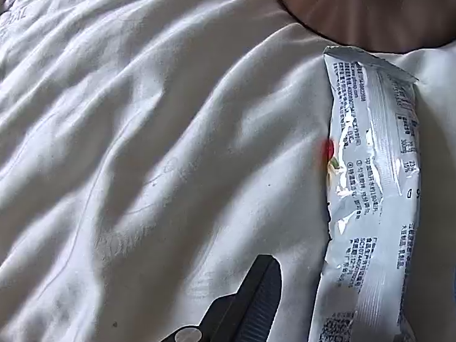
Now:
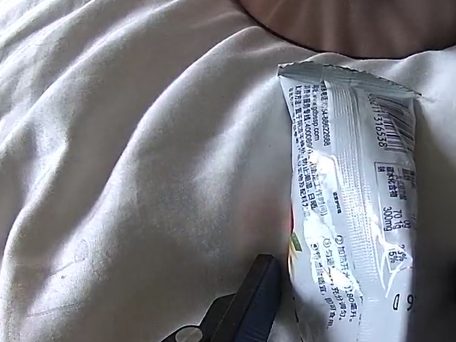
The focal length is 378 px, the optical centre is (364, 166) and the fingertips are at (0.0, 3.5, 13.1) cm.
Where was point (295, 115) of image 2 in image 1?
[339, 81]
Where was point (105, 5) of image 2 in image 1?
out of view
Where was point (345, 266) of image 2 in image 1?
[371, 178]
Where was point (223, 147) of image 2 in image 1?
[283, 102]
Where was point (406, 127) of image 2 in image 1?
[410, 96]
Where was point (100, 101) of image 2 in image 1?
[187, 64]
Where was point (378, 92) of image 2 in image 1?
[392, 74]
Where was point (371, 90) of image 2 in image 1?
[387, 71]
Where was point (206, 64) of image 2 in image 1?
[267, 45]
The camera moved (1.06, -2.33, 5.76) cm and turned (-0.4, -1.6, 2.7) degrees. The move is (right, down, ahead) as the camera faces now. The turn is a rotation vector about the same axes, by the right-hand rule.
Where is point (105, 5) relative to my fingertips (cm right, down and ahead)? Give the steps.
In image 1: out of view, so can't triangulate
Depth ≈ 13.3 cm
Right of the camera ≈ -12.1 cm
Down from the camera ≈ -7.5 cm
From the fingertips = (right, down, depth) - fingertips = (-12.1, -7.5, 13.3) - (0.0, 3.5, 13.1) = (-12.1, -11.0, 0.2) cm
Between the fingers? no
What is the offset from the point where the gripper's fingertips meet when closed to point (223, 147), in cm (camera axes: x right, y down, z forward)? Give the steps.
In image 1: (283, 102)
Lens distortion: small
Without the rotation = (283, 102) rotated by (0.4, 1.6, -2.7) degrees = (291, 103)
Disparity in x = 291 - 223 = 68 px
Pixels from centre = 291 - 364 = -73 px
Depth = (focal length · move right - pixels from centre · move ahead) / disparity = (378 · 1.06 - (-73) · 5.76) / 68 = (400.68 - (-420.48)) / 68 = 821.16 / 68 = 12.1 cm
Right of the camera ≈ -4.8 cm
Down from the camera ≈ -0.6 cm
From the fingertips = (right, down, depth) - fingertips = (-4.8, -0.6, 12.1) - (0.0, 3.5, 13.1) = (-4.8, -4.1, -1.0) cm
Between the fingers? no
